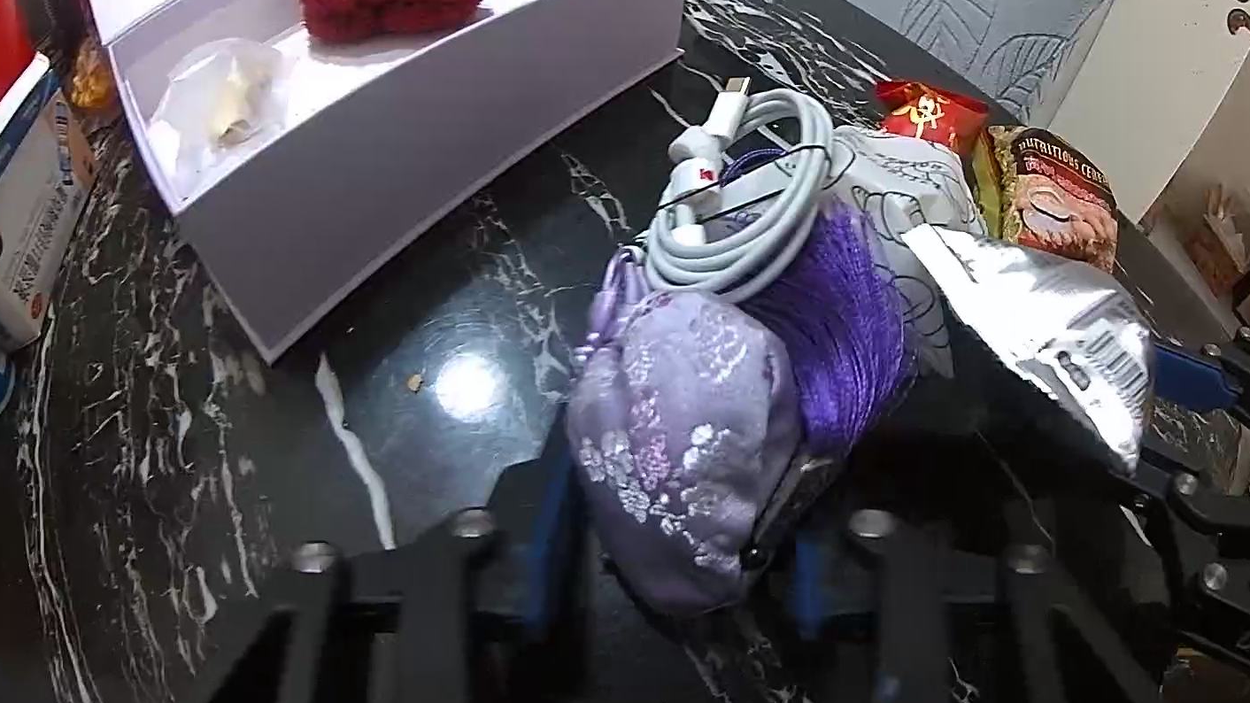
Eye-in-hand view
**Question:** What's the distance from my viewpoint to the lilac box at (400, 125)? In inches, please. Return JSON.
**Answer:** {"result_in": 5.3}

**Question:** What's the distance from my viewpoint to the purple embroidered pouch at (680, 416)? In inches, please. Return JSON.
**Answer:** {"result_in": 3.4}

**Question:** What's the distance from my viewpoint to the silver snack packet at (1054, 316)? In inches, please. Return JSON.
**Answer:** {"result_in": 3.6}

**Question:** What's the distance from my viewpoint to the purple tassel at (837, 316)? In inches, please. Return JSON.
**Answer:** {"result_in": 4.0}

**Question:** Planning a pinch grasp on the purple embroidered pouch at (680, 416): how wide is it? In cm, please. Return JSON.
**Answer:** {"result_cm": 4.0}

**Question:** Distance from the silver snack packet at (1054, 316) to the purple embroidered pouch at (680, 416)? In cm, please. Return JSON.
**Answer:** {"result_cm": 7.9}

